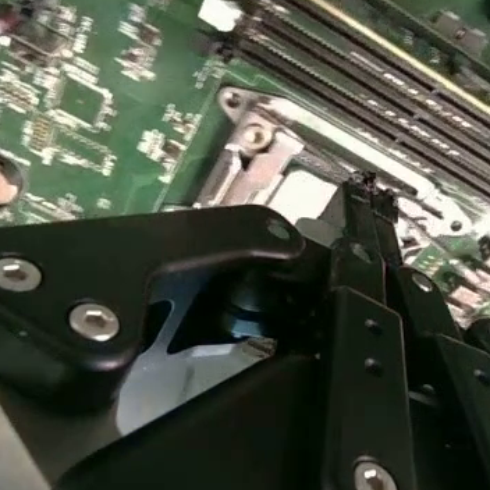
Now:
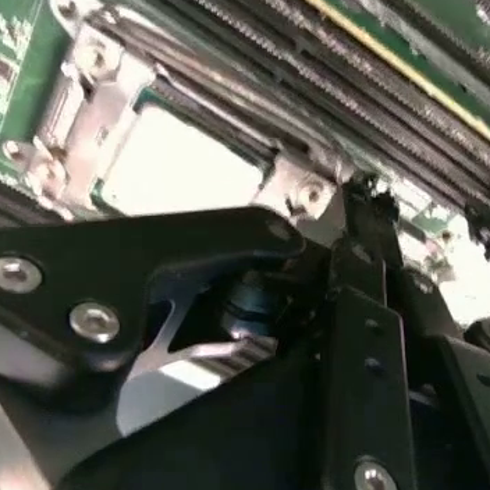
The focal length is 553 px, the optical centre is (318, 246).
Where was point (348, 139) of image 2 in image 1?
[451, 182]
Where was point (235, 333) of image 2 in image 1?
on the gripper
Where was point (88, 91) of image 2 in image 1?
[245, 162]
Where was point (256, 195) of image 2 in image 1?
hidden
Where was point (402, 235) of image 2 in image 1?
out of view
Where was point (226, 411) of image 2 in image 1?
on the gripper
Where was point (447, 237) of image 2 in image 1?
out of view
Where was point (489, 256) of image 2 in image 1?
out of view
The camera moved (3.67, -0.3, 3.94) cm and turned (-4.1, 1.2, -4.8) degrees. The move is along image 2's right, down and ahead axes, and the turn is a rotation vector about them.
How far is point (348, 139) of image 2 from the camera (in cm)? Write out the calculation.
Same point in image 1: (451, 182)
Lens distortion: small
Corrected for the turn = (451, 182) rotated by (4.1, -1.2, 4.8) degrees = (447, 153)
Disparity in x = 447 - 348 = 99 px
Pixels from centre = 447 - 318 = 129 px
Depth = (focal length * move right - pixels from centre * move ahead) / disparity = (553 * 3.67 - 129 * 3.94) / 99 = (2029.51 - 508.26) / 99 = 1521.25 / 99 = 15.4 cm
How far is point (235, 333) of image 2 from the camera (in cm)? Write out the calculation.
Same point in image 1: it moves with the camera, so can't triangulate
Estimated depth ≈ 10.7 cm
